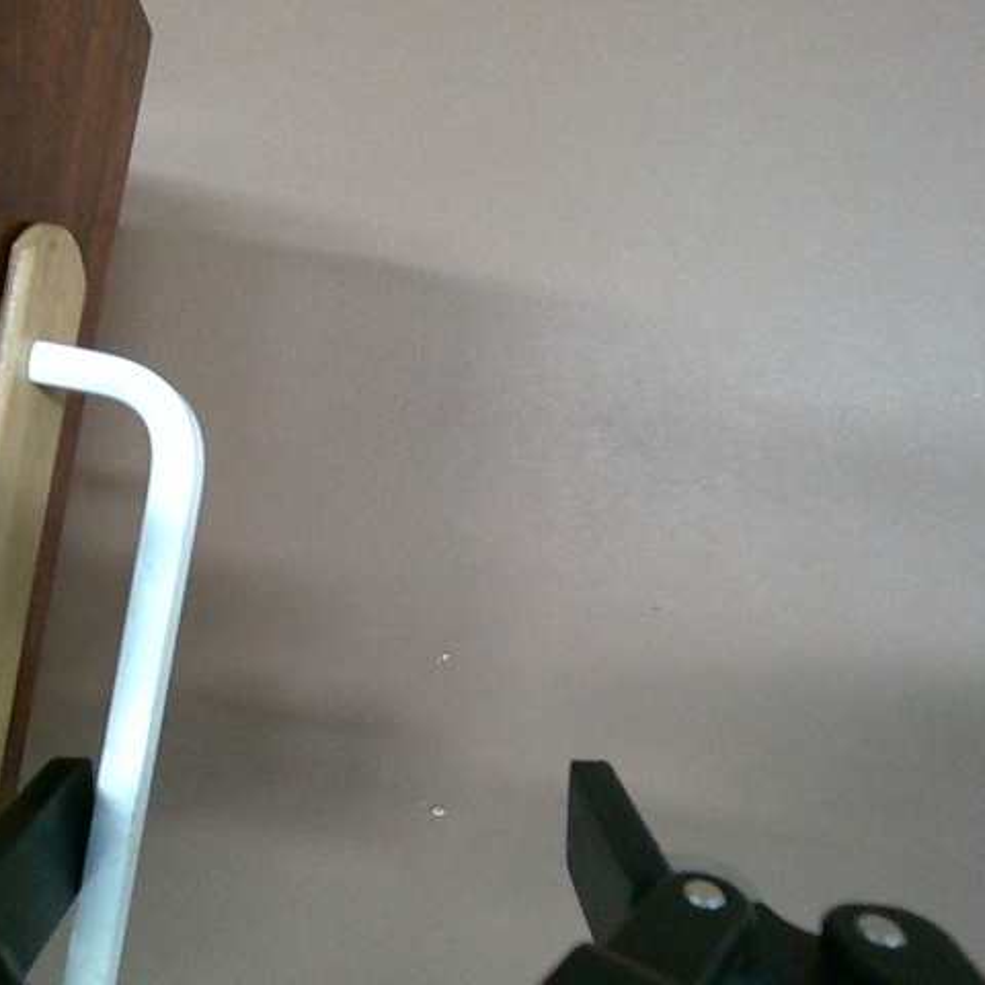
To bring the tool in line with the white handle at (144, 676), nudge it left.
